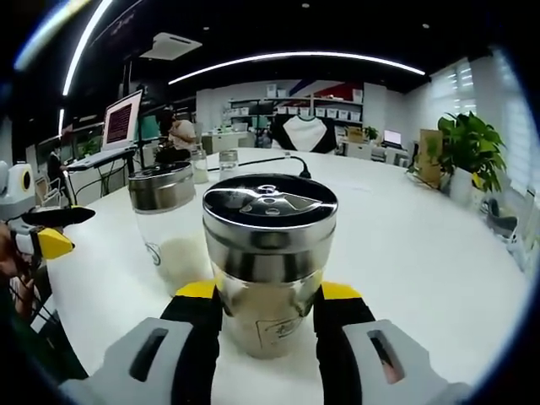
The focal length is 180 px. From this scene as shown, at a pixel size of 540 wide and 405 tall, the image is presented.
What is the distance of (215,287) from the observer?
9.3 cm

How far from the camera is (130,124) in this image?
0.507 m

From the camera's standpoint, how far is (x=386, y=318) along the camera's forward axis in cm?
11.3

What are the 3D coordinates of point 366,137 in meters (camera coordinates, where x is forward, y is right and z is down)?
(2.540, 1.658, -1.088)

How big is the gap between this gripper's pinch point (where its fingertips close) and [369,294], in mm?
104

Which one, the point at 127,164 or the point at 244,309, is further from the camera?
the point at 127,164

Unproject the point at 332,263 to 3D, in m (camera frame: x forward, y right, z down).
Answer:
(0.194, 0.076, 0.074)

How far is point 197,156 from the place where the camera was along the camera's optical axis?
42.2 centimetres

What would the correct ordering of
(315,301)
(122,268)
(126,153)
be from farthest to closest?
1. (126,153)
2. (122,268)
3. (315,301)

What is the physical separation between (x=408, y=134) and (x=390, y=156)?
4.434 feet

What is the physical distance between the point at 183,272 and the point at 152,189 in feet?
0.236

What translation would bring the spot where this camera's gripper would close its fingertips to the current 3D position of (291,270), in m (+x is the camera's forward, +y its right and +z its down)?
(-0.068, -0.003, -0.031)

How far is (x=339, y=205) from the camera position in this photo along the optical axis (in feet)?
1.128

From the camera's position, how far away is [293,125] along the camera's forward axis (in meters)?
1.198

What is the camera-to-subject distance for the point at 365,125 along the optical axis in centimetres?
390.5

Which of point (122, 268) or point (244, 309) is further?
point (122, 268)

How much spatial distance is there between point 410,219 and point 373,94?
5055mm

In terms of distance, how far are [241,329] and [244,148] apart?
1.145 metres

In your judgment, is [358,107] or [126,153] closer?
[126,153]

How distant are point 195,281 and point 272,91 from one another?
17.837 ft

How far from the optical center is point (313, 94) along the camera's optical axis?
4.247m

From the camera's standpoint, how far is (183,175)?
0.111 meters

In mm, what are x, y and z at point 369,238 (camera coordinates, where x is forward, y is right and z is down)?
(237, 155, 55)

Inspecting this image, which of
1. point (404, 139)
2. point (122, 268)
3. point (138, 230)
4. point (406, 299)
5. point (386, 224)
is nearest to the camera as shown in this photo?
point (406, 299)

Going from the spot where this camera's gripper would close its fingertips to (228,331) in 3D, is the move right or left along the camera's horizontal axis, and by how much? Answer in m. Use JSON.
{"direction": "left", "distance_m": 0.045}

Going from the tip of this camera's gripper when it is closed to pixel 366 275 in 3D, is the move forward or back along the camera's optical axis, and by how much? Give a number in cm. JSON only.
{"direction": "forward", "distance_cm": 4.3}

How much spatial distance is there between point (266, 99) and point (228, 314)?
17.956 feet
